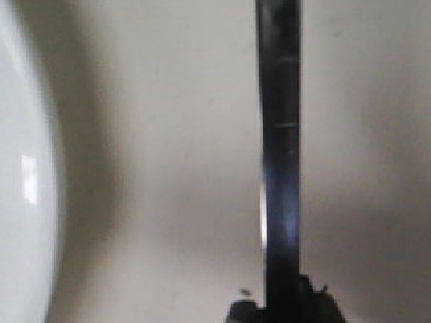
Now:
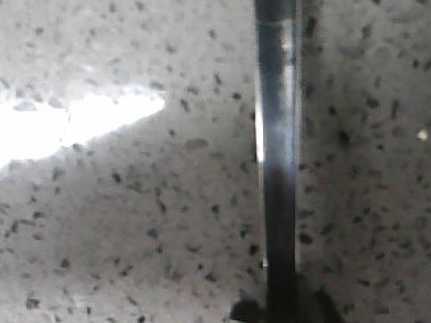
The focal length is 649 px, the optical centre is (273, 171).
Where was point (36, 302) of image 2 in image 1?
out of view
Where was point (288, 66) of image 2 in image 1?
moved
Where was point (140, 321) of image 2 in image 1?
out of view
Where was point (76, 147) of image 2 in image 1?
out of view
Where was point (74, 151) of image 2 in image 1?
out of view
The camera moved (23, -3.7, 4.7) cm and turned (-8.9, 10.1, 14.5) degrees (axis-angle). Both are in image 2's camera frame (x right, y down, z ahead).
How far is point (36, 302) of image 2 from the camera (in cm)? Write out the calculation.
Same point in image 1: out of view, so can't triangulate
Estimated depth ~ 12.5 cm
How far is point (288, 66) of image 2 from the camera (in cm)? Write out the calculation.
Same point in image 1: it moved, so can't triangulate
Estimated depth ~ 11.1 cm
